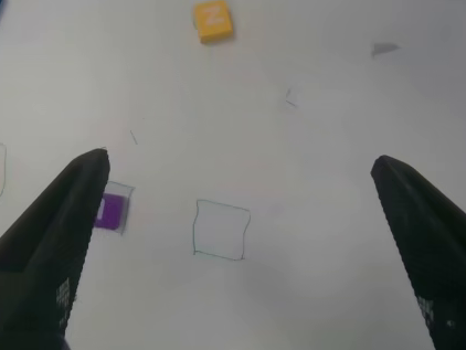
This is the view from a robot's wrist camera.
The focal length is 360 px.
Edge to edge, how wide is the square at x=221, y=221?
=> 4.6 cm.
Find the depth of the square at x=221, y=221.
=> 32.8 cm.
